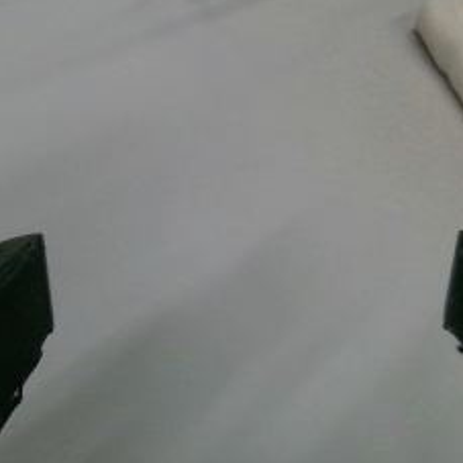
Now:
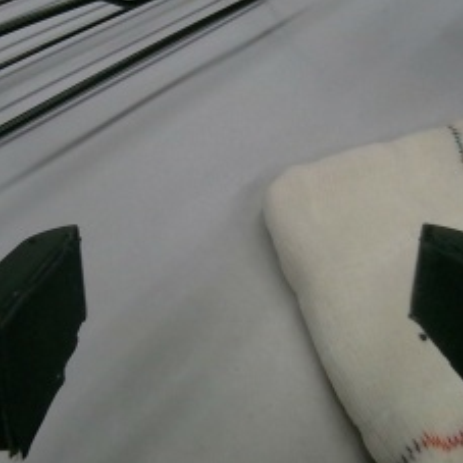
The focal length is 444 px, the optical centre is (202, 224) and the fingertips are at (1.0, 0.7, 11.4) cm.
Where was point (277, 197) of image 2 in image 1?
[431, 4]
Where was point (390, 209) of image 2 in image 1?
out of view
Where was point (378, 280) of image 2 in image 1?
out of view
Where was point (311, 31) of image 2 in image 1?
out of view
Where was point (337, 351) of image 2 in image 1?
out of view
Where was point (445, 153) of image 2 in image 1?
out of view
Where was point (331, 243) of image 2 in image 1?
out of view
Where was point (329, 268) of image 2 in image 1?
out of view
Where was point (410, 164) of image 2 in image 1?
out of view
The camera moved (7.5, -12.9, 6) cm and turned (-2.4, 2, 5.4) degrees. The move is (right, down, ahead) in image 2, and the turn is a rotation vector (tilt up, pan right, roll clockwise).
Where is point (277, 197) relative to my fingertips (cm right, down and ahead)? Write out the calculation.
Match in image 1: (431, 4)
Lens distortion: small
With the camera's turn undone = (431, 4) rotated by (2.4, -2, -5.4) degrees = (394, -36)
Shift in y = -36 − 197 = -233 px
Pixels from centre = -36 − 224 = -260 px
Depth = (focal length × move down − pixels from centre × move ahead) / shift = (444 × (-12.9) − (-260) × 6) / (-233) = (-5727.6 − (-1560)) / (-233) = -4167.6 / (-233) = 17.9 cm
Right of the camera = (x − centre x) × depth / focal length = (277 − 202) × 17.9 / 444 = 3.0 cm
Down from the camera = (y − centre y) × depth / focal length = (197 − 224) × 17.9 / 444 = -1.1 cm
Offset = (right, down, depth) − fingertips = (3.0, -1.1, 17.9) − (1.0, 0.7, 11.4) = (2.0, -1.8, 6.5) cm
Between the fingers? no
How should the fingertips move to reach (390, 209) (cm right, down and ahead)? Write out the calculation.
Match in image 1: out of view, so can't triangulate
Depth by eye ≈ 18.1 cm
Right of the camera = (x − centre x) × depth / focal length = (390 − 202) × 18.1 / 444 = 7.7 cm
Down from the camera = (y − centre y) × depth / focal length = (209 − 224) × 18.1 / 444 = -0.6 cm
Offset = (right, down, depth) − fingertips = (7.7, -0.6, 18.1) − (1.0, 0.7, 11.4) = (6.7, -1.3, 6.7) cm
Between the fingers? no
